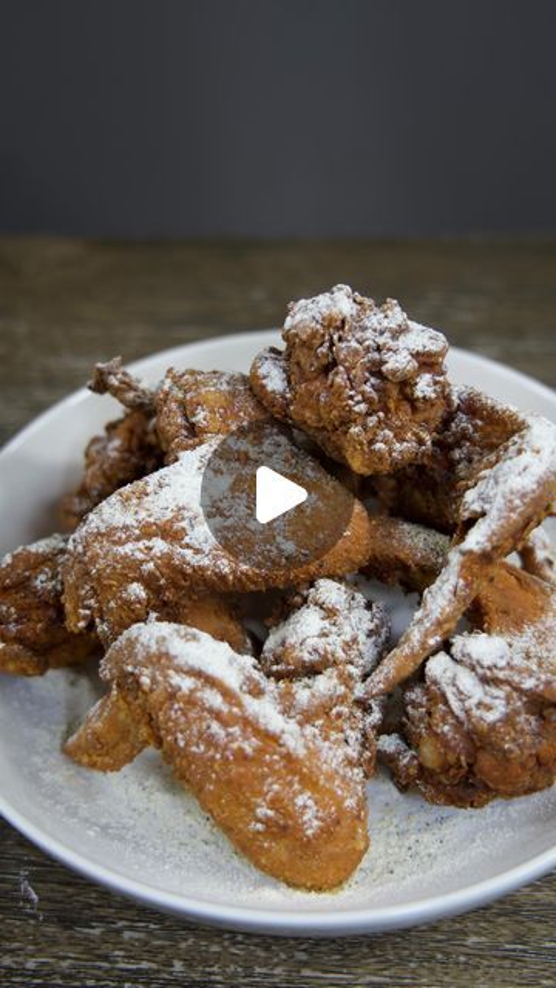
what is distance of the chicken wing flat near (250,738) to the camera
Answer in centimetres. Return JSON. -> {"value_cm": 50.6}
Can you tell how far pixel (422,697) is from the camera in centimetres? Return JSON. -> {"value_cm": 53.0}
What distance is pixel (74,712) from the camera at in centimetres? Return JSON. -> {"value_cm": 59.3}
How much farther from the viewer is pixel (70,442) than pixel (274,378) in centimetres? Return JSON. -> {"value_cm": 10.6}
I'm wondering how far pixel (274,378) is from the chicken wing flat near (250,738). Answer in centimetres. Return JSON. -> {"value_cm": 12.0}
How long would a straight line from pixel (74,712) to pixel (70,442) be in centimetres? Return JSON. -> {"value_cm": 12.1}
